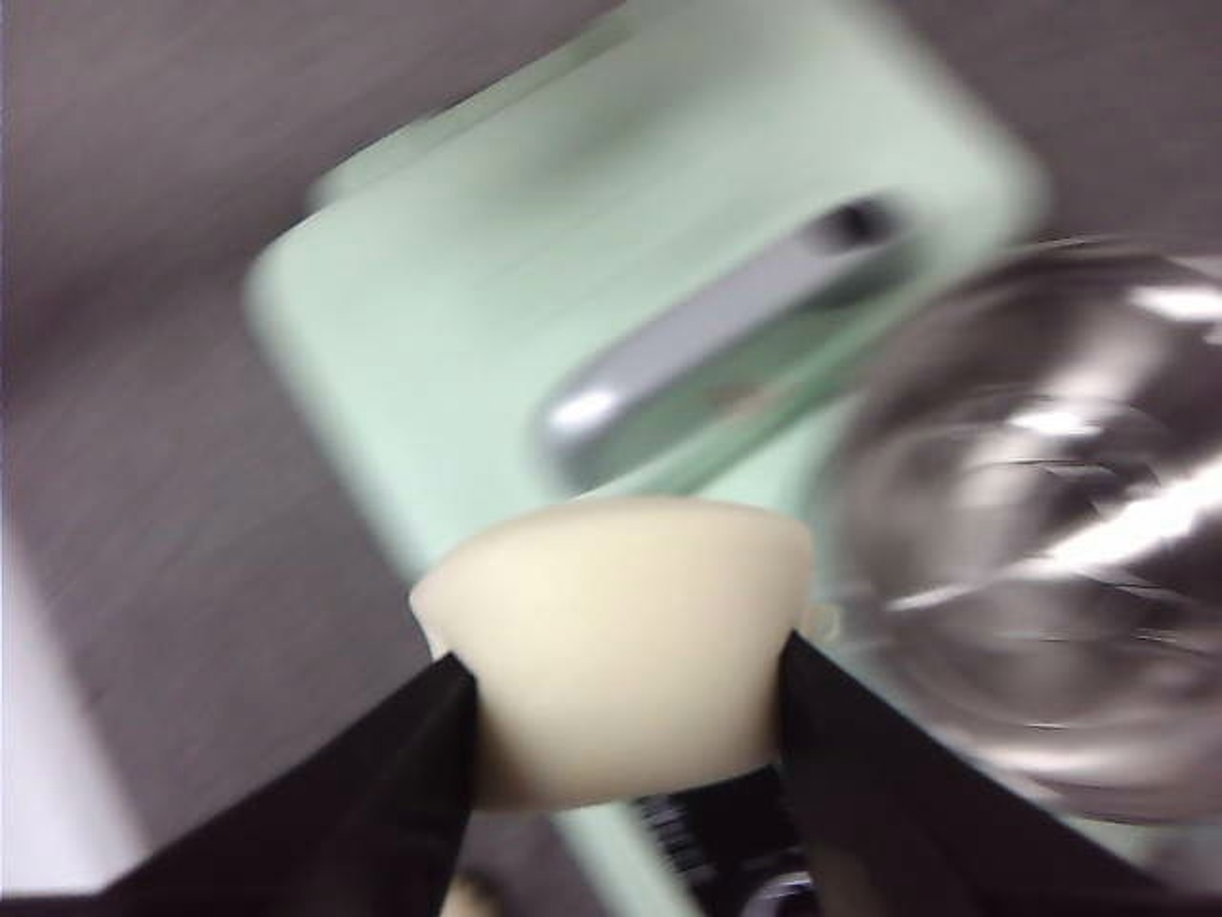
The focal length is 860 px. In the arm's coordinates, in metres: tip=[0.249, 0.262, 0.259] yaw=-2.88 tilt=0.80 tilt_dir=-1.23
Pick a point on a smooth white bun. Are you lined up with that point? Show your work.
Smooth white bun: at (611, 640)
Where the gripper would land, going straight down: (633, 662)
Gap right in the image ≈ -0.002 m
Gap up in the image ≈ -0.003 m
Image right, in the arm's axes = (cos(yaw), sin(yaw)) = (cos(-2.88), sin(-2.88)) = (-0.966, -0.259)
Image up, in the arm's axes = (-sin(yaw), cos(yaw)) = (0.259, -0.966)
Move = gap right × image right + gap up × image up = -0.002 × (-0.966, -0.259) + (-0.003) × (0.259, -0.966) = (0.001, 0.003) m
Goal = tip + move = (0.249, 0.262) + (0.001, 0.003) = (0.250, 0.265) m
Distance to move = √(0.001² + 0.003²) = 0.003 m
Lined up (within 0.02 m)? 0.003 < 0.02, so yes
